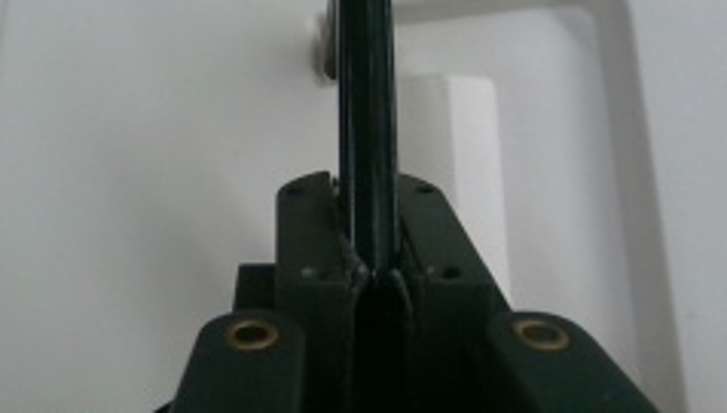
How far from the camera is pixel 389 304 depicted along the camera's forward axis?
0.283 ft

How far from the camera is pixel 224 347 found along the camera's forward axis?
0.069 metres

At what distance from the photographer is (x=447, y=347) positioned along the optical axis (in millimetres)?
80

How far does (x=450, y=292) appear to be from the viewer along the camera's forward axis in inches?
3.09

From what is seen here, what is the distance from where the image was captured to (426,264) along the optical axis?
0.082 metres

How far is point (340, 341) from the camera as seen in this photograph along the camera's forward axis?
0.079 meters

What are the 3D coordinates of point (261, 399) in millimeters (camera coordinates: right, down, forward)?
(-10, 18, 62)

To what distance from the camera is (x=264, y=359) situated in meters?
0.068

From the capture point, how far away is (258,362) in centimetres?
6.7

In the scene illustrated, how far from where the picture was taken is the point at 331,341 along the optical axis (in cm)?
7.9
